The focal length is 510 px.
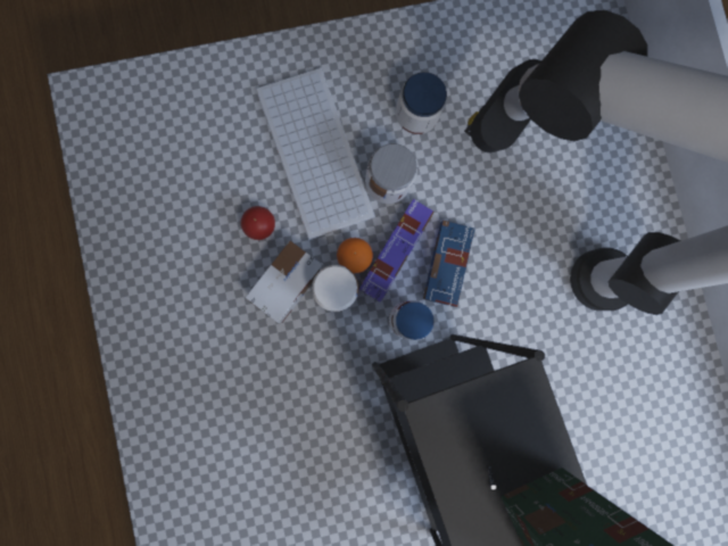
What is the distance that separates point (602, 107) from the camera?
1.694 feet

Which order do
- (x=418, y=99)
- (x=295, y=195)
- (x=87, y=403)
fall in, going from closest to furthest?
1. (x=418, y=99)
2. (x=295, y=195)
3. (x=87, y=403)

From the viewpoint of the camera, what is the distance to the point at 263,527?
91.1cm

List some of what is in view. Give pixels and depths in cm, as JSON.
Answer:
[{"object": "keyboard", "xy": [315, 154], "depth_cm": 95.4}, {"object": "jar", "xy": [411, 320], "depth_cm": 84.4}]

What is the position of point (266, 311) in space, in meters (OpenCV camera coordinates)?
(-0.164, 0.064, 0.868)

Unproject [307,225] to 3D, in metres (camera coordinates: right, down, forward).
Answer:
(-0.103, -0.087, 0.943)

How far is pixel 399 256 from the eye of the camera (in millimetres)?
922

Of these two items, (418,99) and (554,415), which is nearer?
(554,415)

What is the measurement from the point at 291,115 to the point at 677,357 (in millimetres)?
856

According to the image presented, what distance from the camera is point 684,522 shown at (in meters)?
0.947

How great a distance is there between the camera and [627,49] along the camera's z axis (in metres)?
0.512

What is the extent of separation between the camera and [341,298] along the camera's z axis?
2.660ft

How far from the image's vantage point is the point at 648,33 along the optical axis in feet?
3.196

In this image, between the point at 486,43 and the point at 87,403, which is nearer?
the point at 486,43

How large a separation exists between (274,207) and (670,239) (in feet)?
2.159

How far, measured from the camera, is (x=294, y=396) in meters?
0.931

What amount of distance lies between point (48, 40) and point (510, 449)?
184.2cm

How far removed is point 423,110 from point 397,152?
0.092 meters
